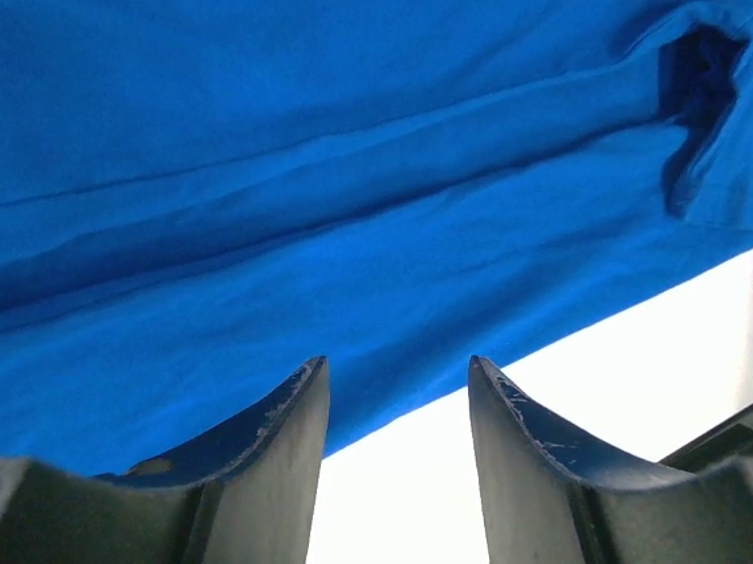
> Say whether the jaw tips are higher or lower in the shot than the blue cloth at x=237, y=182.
Lower
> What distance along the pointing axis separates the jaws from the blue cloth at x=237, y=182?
Approx. 0.063 metres
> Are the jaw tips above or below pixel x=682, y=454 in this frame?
Above
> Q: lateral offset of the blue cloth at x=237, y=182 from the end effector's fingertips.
0.054 metres to the left
